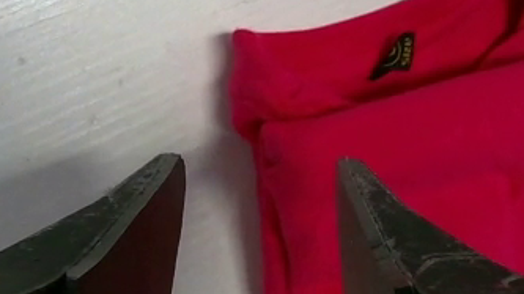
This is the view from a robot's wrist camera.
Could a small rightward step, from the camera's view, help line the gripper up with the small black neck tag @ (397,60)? Yes.
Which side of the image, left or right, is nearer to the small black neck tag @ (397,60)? Right.
